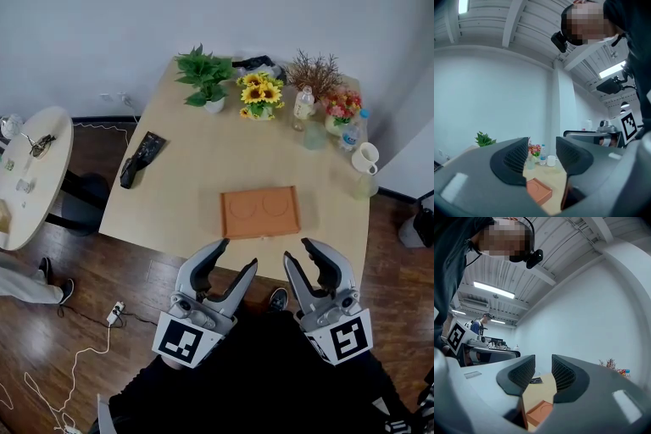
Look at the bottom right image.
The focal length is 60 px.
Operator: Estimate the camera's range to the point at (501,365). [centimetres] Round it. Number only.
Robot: 7
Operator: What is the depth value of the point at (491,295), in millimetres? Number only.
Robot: 1876
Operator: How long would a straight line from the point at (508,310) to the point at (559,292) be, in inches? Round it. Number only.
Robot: 124
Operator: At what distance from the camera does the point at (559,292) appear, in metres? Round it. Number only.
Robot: 1.45
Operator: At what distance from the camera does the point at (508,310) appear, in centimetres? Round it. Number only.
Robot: 344
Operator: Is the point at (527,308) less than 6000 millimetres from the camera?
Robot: yes
